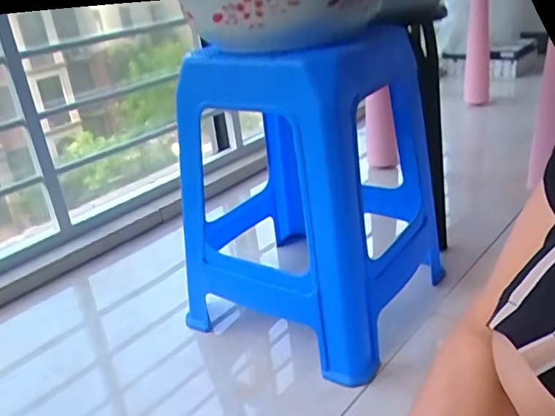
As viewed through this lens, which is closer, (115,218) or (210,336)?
(210,336)

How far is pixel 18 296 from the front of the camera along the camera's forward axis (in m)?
1.162

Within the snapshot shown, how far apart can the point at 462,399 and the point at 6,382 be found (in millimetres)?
1150

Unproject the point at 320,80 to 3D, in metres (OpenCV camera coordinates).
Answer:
(0.057, -0.167, 0.711)

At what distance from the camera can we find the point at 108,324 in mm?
1397

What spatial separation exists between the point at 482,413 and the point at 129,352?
4.195 ft

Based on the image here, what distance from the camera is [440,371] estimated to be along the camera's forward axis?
0.390m

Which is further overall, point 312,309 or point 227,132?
point 227,132

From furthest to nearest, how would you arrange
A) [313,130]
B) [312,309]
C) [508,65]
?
[508,65] → [312,309] → [313,130]

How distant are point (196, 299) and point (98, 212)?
1.847 feet

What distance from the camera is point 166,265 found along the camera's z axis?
1.527m

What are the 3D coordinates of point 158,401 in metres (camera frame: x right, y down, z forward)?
(-0.356, 0.576, 1.622)

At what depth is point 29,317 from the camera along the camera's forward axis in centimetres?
117.5

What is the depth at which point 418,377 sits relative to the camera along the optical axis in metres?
0.806

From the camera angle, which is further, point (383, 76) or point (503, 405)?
point (383, 76)

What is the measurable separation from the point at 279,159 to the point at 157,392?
89.3 centimetres

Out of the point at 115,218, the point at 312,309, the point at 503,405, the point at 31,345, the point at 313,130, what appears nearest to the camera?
the point at 503,405

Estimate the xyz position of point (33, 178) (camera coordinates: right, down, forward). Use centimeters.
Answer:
(-55.9, -6.8, 124.4)

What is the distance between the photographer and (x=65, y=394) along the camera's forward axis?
1347 millimetres

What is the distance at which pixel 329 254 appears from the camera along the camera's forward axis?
758 mm

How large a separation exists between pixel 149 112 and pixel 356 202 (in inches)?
52.12

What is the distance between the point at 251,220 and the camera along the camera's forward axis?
1.127 metres

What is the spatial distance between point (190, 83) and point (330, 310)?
0.387 metres
